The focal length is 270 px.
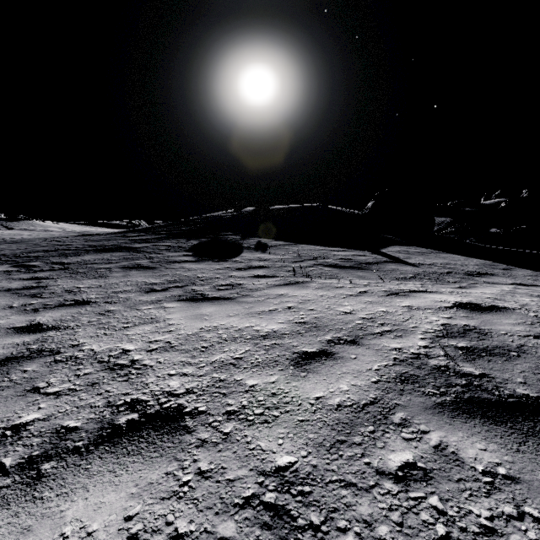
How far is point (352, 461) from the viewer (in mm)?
1330

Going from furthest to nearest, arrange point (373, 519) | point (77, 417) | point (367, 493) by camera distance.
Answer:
point (77, 417), point (367, 493), point (373, 519)

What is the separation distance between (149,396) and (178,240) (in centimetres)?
1176

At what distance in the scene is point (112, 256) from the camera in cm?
961

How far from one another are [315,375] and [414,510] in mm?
994

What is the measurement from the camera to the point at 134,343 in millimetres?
2953

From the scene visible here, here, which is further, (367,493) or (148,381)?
(148,381)

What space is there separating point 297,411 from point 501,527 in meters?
0.97

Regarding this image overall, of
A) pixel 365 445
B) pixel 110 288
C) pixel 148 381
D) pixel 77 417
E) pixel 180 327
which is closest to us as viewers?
pixel 365 445

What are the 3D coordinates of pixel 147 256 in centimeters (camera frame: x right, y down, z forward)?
(-435, -49, 957)

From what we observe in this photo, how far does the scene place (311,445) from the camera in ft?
4.69

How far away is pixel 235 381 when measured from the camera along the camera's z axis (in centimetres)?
206

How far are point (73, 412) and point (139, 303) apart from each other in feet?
9.93

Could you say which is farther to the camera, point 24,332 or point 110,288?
point 110,288

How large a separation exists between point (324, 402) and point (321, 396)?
0.21 ft

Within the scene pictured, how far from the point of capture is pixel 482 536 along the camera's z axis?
1.02 meters

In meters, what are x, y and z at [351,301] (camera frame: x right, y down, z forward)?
(1.16, 0.45, 3.85)

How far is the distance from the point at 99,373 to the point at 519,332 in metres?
3.90

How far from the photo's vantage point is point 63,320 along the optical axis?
13.2 ft

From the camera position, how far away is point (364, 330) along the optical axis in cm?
281

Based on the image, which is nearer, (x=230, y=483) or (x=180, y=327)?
(x=230, y=483)

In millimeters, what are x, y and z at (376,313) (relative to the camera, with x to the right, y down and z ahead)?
(1295, 527, 3275)

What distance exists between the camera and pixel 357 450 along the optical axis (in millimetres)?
1394
